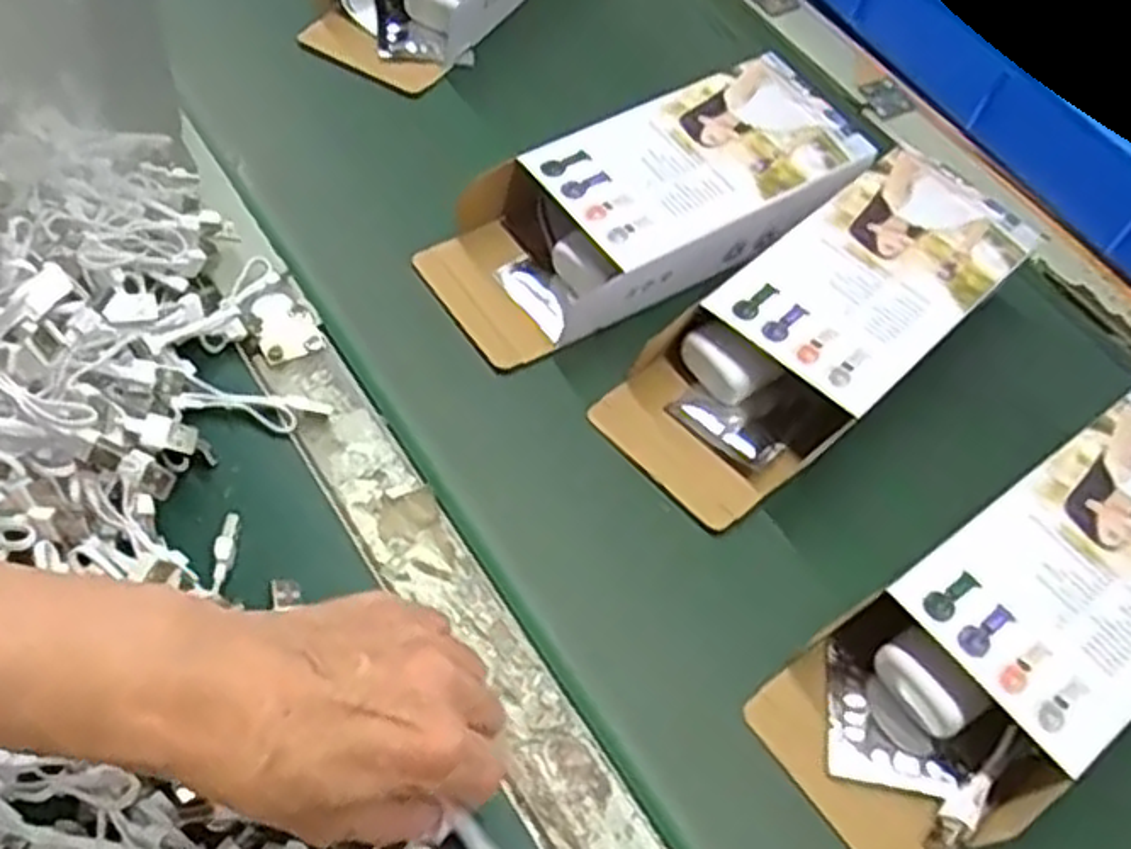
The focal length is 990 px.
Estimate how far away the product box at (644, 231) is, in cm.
56.2
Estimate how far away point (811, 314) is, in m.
0.50
